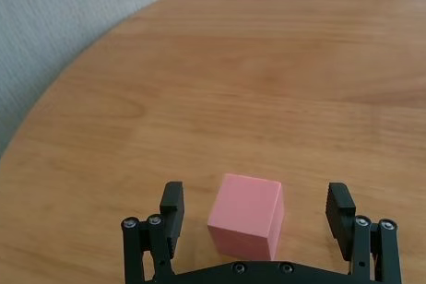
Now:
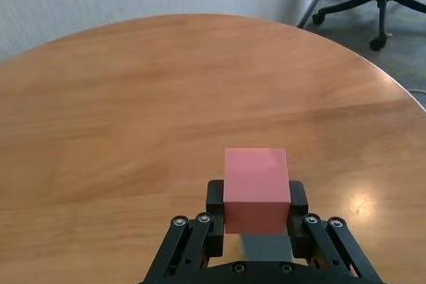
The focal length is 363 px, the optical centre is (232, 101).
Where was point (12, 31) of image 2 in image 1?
out of view
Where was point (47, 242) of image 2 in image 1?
[345, 137]
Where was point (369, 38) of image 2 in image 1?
out of view
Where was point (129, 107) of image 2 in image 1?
[405, 22]
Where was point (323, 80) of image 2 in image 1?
out of view
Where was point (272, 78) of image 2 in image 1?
out of view
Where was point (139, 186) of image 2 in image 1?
out of view
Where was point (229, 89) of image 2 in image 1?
out of view
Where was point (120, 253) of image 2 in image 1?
out of view
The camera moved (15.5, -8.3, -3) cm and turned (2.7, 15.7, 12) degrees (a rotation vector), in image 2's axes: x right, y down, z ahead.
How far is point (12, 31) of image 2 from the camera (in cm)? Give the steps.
In image 1: out of view, so can't triangulate
Estimated depth ≈ 51.4 cm
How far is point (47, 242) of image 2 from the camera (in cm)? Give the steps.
In image 1: (345, 137)
Lens distortion: small
Corrected for the turn = (345, 137) rotated by (-2.7, -15.7, -12) degrees = (249, 139)
Shift in x = 249 - 47 = 202 px
Pixels from centre = 249 - 232 = 17 px
Depth = (focal length × move right - pixels from centre × move ahead) / shift = (363 × 15.5 - 17 × (-3)) / 202 = (5626.5 - (-51)) / 202 = 5677.5 / 202 = 28.1 cm
